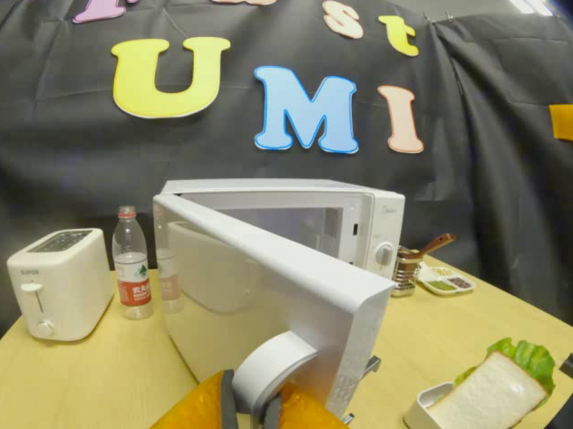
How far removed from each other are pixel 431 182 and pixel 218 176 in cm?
84.6

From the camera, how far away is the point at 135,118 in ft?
2.138

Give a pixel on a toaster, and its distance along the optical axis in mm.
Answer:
(59,284), 329 mm

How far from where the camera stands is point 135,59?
0.633m

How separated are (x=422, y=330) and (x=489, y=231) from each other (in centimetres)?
92.1

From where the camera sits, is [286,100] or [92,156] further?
[286,100]

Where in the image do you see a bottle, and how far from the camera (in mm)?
(132, 263), 465 mm

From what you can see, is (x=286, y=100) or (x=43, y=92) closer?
(x=43, y=92)

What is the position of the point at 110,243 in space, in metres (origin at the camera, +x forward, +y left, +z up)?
(0.652, 0.457, -0.078)

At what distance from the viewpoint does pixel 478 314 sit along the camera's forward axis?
55.5 centimetres

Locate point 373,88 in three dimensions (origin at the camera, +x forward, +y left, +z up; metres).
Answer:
(0.974, -0.345, 0.546)

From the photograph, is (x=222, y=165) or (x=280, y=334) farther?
(x=222, y=165)

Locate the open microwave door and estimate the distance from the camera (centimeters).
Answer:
(287, 295), 12.7 centimeters

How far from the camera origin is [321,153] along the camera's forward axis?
90.5cm

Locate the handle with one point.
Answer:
(272,371)

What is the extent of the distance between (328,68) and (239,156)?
499mm

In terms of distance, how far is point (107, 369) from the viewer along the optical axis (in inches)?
12.09

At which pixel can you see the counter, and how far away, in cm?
[62, 386], 24.0 cm

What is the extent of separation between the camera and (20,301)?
0.300 metres

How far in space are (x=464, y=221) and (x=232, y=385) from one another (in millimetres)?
1371

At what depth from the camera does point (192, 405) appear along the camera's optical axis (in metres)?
0.088

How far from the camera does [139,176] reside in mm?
677
